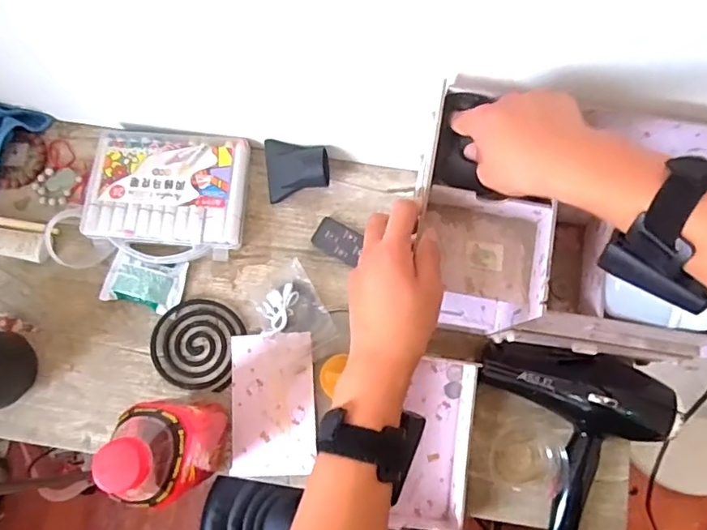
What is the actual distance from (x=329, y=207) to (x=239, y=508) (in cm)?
52.0

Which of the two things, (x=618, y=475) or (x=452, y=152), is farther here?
(x=618, y=475)

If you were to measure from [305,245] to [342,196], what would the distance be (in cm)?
7.8

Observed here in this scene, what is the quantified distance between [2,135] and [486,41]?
27.87 inches

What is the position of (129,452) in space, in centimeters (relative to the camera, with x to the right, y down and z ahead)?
(-17.8, 14.9, 42.7)

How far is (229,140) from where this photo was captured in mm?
667

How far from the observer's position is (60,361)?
0.650 m

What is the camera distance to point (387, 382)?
1.229 feet

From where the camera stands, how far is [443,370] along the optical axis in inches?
24.54

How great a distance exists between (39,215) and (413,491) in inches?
22.04

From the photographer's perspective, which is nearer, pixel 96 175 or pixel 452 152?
pixel 452 152

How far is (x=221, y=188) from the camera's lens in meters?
0.652

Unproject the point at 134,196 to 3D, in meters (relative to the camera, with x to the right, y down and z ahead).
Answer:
(-0.263, -0.082, 0.647)

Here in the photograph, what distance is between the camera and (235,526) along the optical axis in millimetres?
854

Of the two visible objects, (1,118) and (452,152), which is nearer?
(452,152)

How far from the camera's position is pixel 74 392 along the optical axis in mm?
636

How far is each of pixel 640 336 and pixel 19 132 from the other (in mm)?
751

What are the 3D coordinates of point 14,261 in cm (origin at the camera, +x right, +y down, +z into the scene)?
(-41.0, -0.4, 65.2)

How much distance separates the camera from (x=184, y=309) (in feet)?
2.144

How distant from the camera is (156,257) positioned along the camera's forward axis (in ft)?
2.121

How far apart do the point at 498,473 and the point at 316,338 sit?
0.256m
